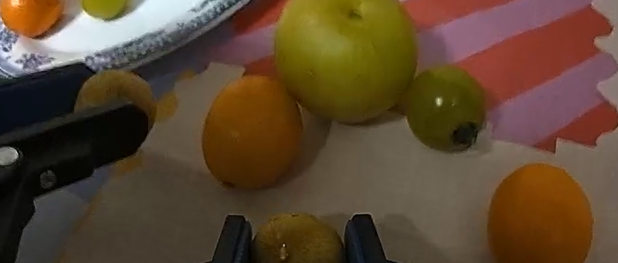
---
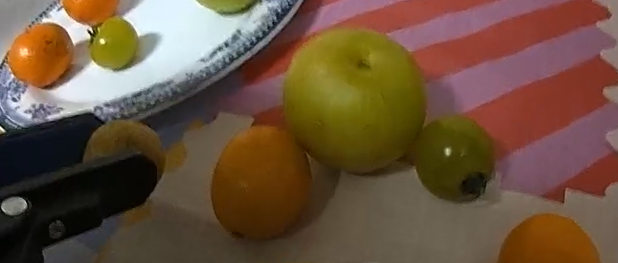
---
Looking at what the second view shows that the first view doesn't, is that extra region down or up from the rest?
up
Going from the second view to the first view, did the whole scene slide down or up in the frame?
up
